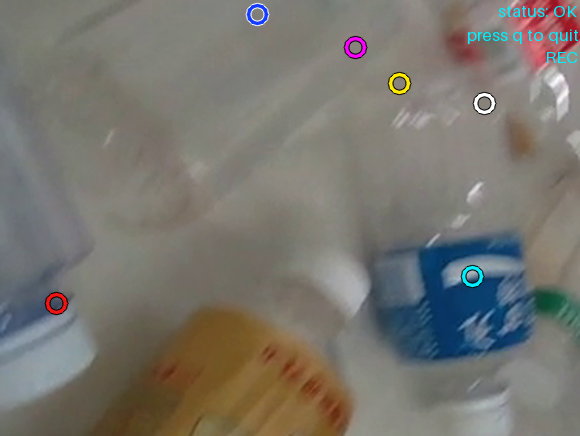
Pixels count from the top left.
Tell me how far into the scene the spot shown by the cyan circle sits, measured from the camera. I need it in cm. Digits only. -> 29.4
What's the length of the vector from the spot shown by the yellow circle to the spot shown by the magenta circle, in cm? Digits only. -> 9.8
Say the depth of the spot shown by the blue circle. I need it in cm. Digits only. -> 24.0
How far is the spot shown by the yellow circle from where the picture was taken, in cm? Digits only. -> 36.5
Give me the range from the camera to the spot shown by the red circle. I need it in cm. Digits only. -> 21.4
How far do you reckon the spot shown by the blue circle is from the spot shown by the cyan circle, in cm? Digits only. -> 13.0
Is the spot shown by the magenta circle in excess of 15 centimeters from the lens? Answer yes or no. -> yes
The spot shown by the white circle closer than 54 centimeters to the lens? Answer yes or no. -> yes
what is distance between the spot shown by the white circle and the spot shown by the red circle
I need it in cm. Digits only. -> 26.2
